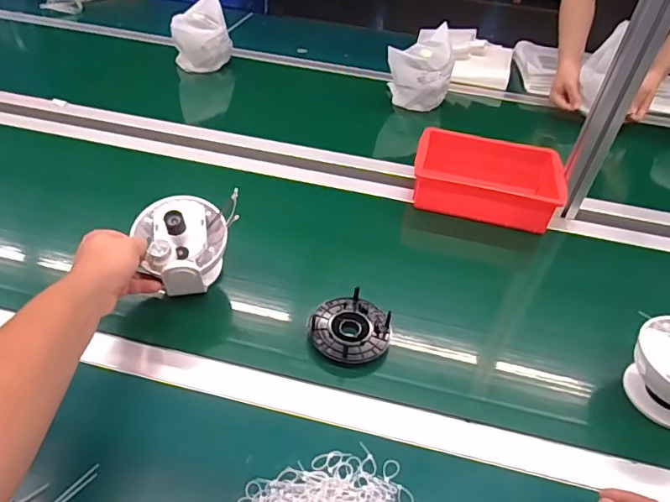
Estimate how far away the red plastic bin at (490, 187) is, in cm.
84.5
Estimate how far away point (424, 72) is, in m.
1.043
